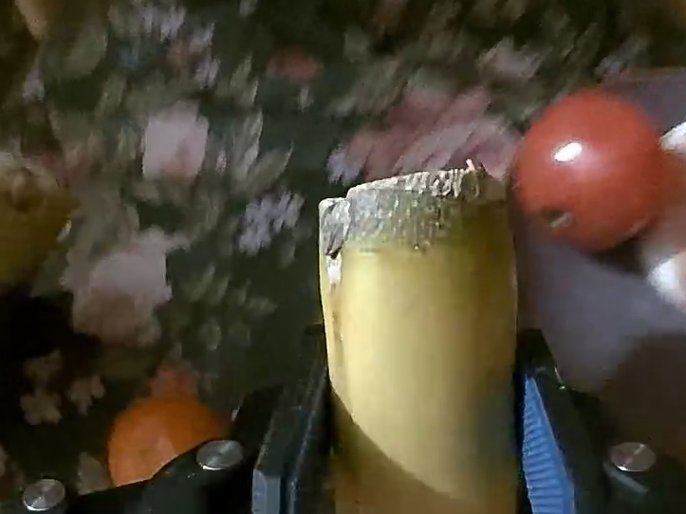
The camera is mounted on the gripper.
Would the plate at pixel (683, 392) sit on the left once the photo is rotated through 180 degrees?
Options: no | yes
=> yes
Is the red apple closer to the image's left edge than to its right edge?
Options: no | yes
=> no
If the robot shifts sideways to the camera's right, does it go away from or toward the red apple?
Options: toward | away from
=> toward
